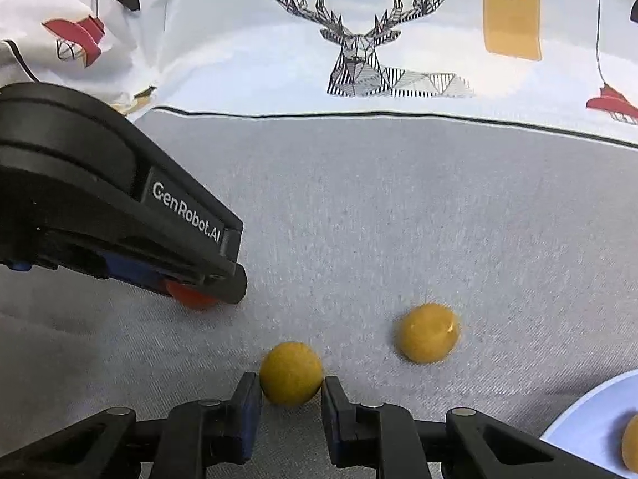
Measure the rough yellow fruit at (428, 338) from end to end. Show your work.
True size: about 2.6 cm
Edge pixels: (428, 303), (428, 362)
Apparent size = 362 - 303 = 59 px
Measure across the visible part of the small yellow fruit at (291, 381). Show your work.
True size: about 2.3 cm
Edge pixels: (291, 342), (291, 406)
Apparent size = 406 - 342 = 64 px
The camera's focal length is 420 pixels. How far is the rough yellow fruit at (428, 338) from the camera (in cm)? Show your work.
Depth = focal length * true size / apparent size = 420 * 2.6 / 59 = 18.5 cm
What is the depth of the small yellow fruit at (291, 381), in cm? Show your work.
Depth = focal length * true size / apparent size = 420 * 2.3 / 64 = 15.1 cm
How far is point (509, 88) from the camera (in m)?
0.297
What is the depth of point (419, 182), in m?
0.248
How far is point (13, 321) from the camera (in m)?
0.230
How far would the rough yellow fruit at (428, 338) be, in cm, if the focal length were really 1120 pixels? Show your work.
Depth = focal length * true size / apparent size = 1120 * 2.6 / 59 = 49.4 cm
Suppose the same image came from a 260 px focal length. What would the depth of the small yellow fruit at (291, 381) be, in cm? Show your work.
Depth = focal length * true size / apparent size = 260 * 2.3 / 64 = 9.3 cm
